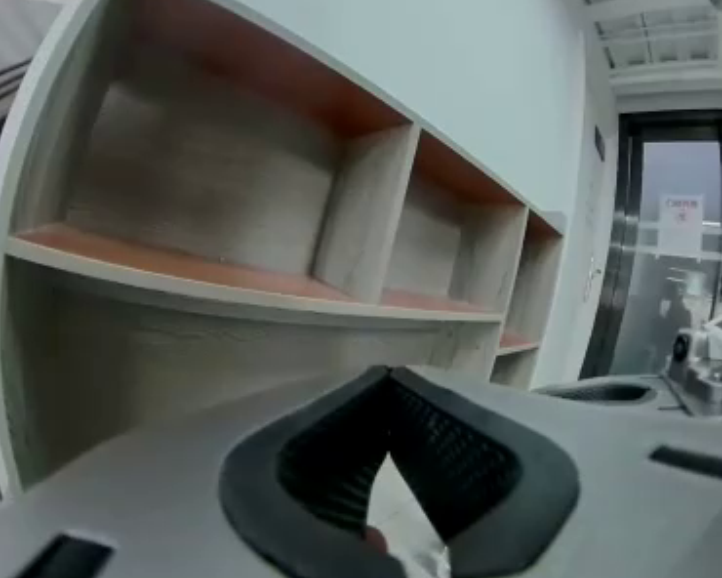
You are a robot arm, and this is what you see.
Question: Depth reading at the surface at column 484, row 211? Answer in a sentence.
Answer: I'd say 53.4 centimetres.

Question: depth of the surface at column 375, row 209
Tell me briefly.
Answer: Close to 31.2 centimetres.

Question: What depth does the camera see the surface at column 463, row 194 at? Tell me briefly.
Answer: Somewhere near 50.3 centimetres.

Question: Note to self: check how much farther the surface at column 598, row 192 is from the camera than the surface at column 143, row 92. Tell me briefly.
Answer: Estimated 116.6 centimetres.

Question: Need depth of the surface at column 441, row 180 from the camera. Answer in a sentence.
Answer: The camera is 45.7 centimetres from the surface at column 441, row 180.

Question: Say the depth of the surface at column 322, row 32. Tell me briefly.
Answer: Maybe 30.5 centimetres.

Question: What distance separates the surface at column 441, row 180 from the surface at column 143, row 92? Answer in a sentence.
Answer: I'd say 43.7 centimetres.

